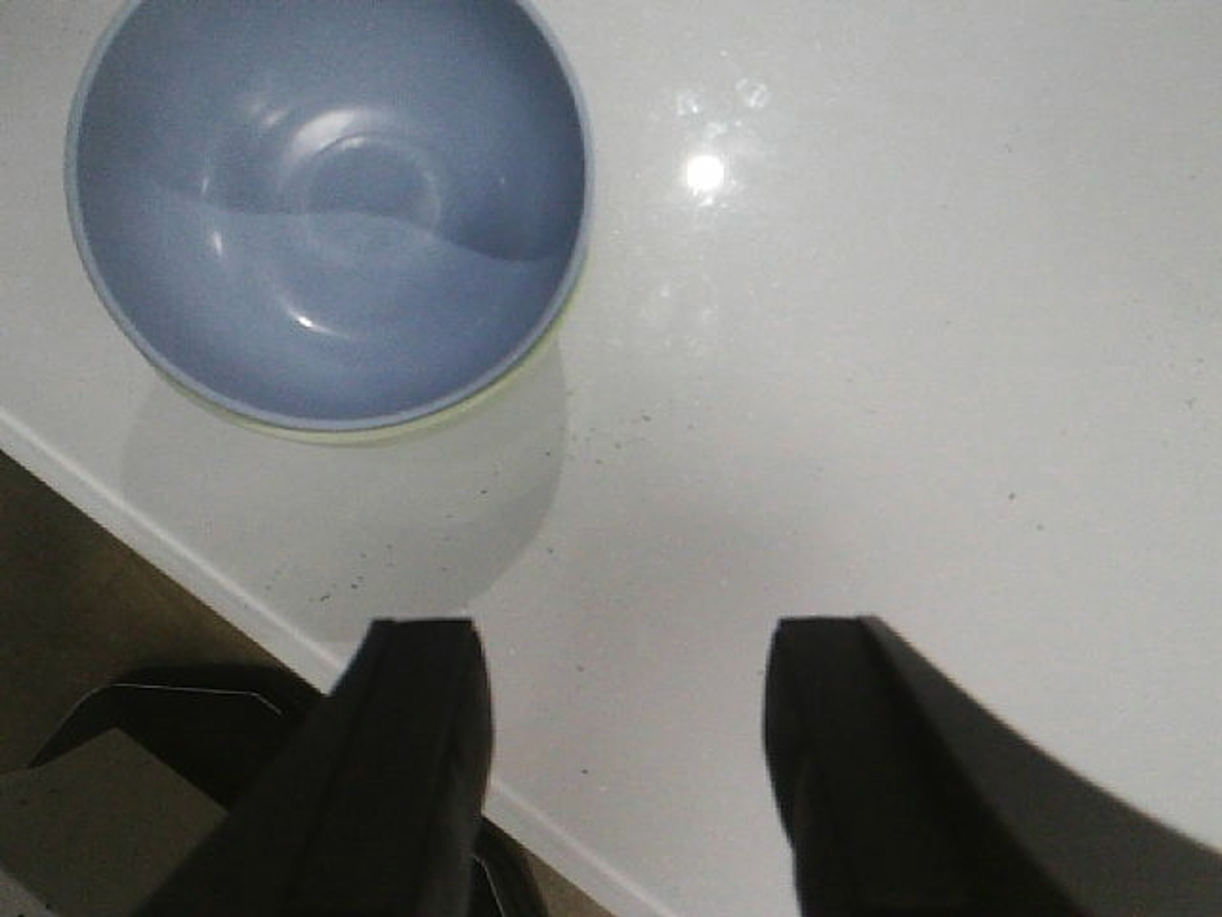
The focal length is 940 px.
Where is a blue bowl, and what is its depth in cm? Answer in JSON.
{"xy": [327, 201], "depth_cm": 31.0}
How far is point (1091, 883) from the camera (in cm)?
6.6
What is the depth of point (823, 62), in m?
0.35
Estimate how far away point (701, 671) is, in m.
0.29
